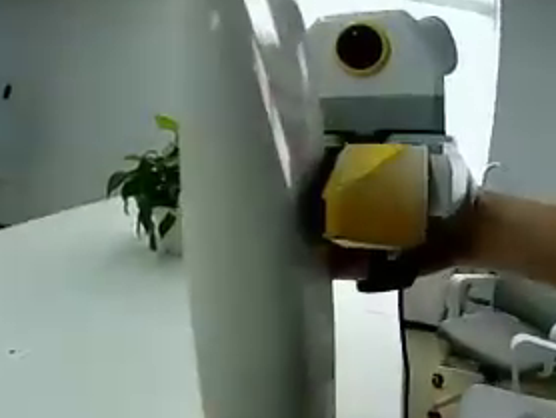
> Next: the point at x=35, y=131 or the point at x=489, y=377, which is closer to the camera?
point at x=489, y=377
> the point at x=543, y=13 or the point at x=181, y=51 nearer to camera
point at x=181, y=51
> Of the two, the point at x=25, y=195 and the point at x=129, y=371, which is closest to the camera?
point at x=129, y=371
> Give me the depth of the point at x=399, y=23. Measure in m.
0.18
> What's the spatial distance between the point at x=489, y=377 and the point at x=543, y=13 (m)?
2.11
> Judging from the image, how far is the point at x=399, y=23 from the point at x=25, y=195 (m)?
3.50
